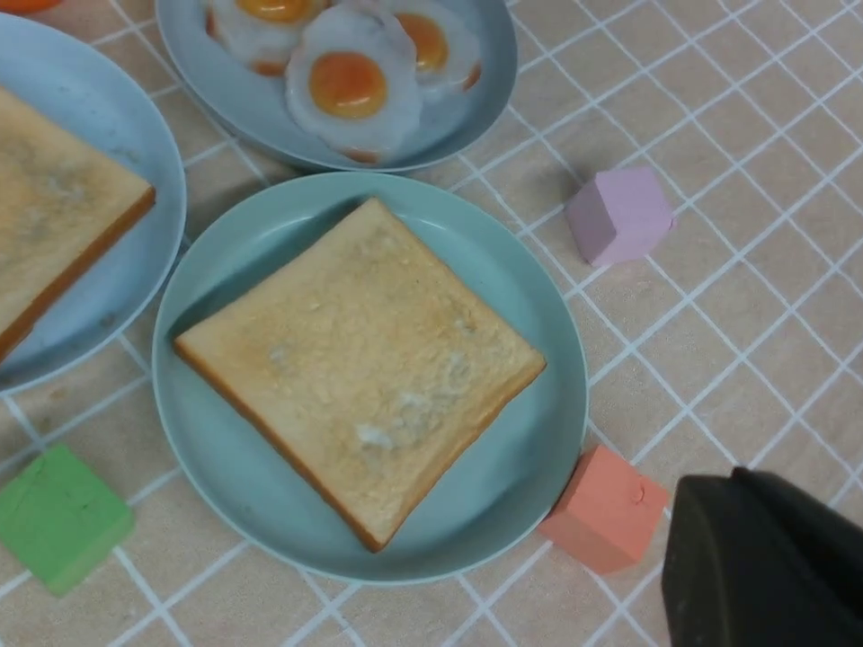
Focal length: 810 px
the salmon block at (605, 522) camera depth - 320 mm.
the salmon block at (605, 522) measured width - 39 mm.
